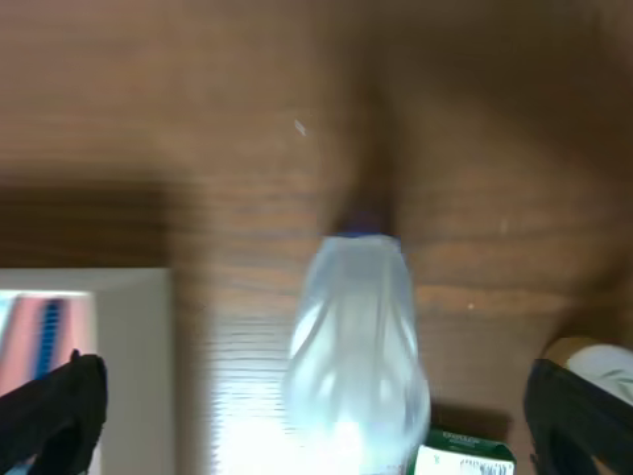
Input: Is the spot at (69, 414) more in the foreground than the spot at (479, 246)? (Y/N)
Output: Y
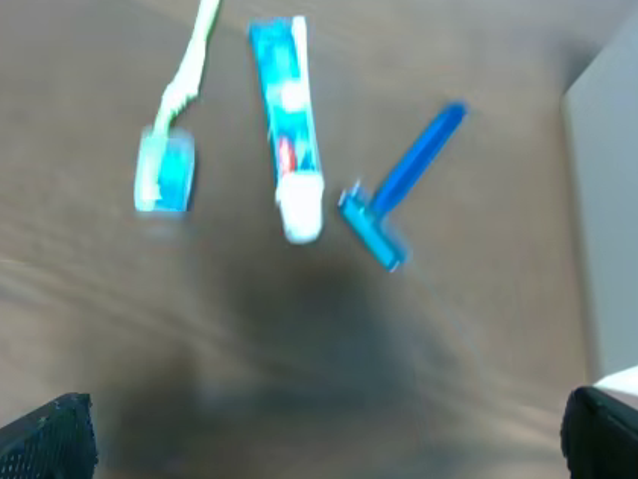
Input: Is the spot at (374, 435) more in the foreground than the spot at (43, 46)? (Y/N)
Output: Y
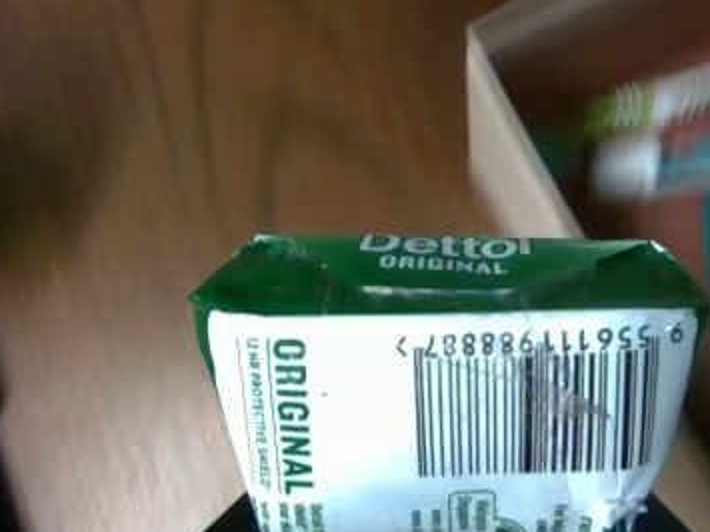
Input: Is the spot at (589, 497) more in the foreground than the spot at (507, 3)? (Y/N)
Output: Y
